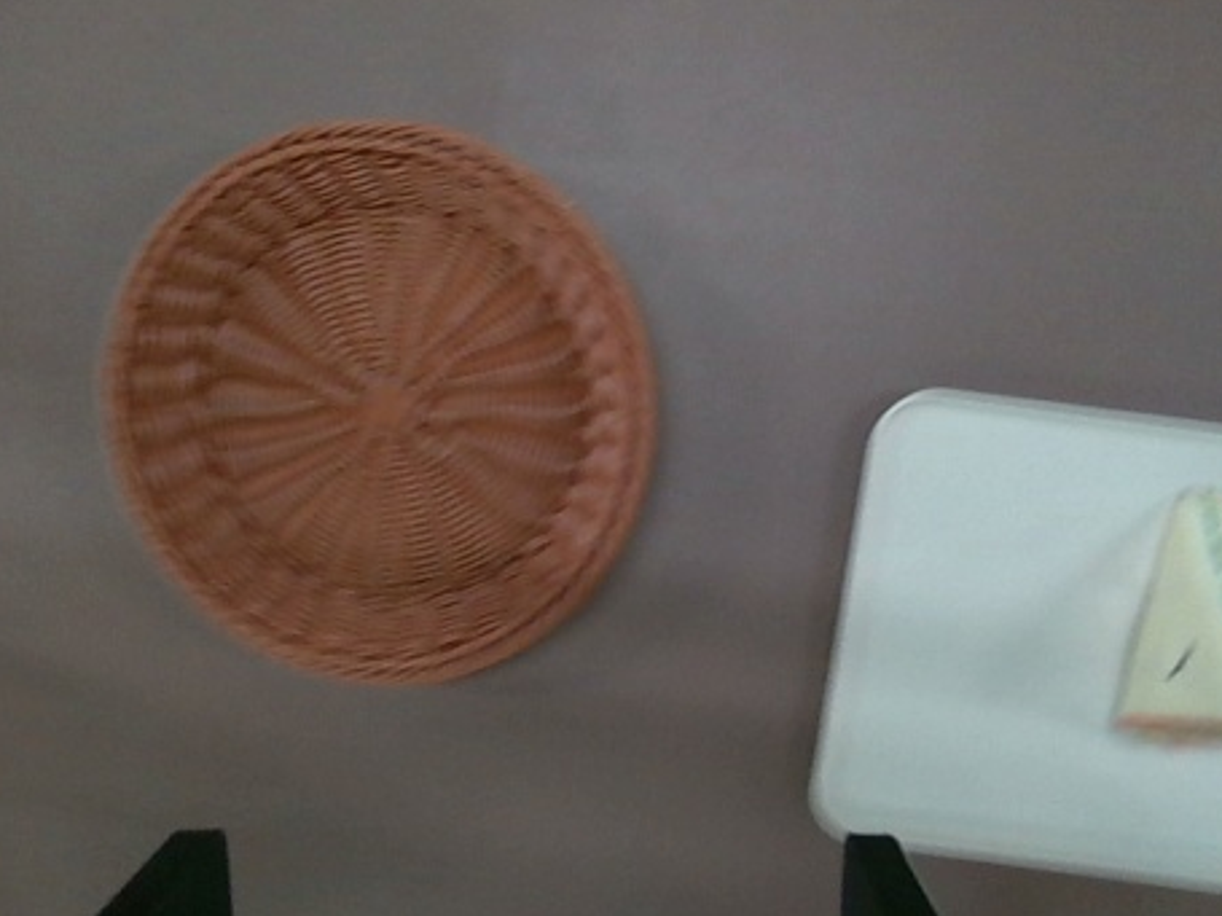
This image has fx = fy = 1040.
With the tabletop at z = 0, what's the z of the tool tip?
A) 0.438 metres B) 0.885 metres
A
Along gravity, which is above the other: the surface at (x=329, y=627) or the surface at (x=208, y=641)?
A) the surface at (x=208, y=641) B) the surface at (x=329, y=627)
B
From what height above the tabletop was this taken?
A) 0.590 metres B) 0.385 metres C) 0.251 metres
A
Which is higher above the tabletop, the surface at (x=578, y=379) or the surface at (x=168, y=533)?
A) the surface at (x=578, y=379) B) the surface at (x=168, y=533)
B
